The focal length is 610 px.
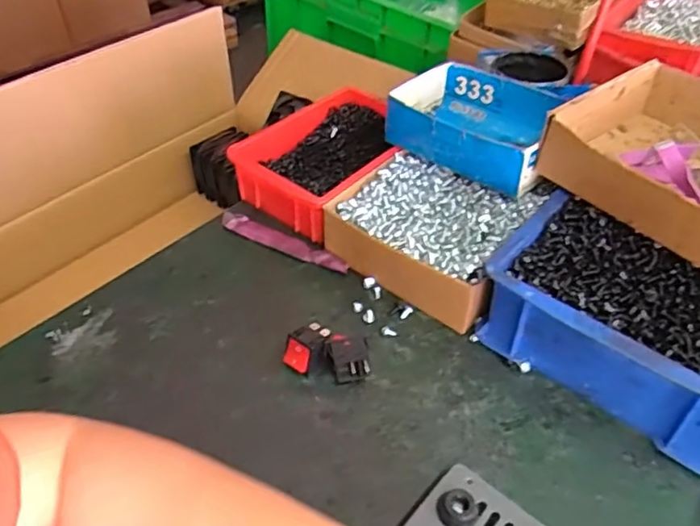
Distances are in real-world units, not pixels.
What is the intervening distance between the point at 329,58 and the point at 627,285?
2.188 feet

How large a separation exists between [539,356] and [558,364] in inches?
0.64

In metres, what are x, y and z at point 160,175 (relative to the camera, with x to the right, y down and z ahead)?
(-0.296, -0.137, 0.951)

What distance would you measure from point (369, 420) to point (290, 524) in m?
0.17

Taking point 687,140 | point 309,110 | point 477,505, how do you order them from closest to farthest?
1. point 477,505
2. point 687,140
3. point 309,110

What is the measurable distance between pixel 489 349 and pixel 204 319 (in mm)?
241

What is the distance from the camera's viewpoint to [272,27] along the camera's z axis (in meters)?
1.19

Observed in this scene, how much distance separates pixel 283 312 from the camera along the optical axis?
0.53 meters

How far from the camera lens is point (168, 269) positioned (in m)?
0.56

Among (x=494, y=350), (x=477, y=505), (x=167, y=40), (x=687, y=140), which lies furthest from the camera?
(x=167, y=40)

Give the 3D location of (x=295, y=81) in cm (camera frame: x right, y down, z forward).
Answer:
(-8.9, -29.7, 99.8)

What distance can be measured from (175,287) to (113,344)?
0.07m

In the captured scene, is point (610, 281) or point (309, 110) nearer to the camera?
point (610, 281)

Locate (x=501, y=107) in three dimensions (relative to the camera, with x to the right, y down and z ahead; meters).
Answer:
(0.157, -0.161, 0.629)

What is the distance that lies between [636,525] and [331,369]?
9.32 inches

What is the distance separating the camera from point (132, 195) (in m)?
0.93

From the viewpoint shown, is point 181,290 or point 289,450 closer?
point 289,450

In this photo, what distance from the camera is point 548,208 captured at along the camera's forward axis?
0.51 m

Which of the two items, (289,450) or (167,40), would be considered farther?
(167,40)

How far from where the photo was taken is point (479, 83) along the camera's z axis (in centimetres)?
63.2

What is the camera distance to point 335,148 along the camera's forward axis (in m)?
0.68

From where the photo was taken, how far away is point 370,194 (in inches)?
22.43

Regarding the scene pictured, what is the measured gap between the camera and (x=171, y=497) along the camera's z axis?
295 millimetres
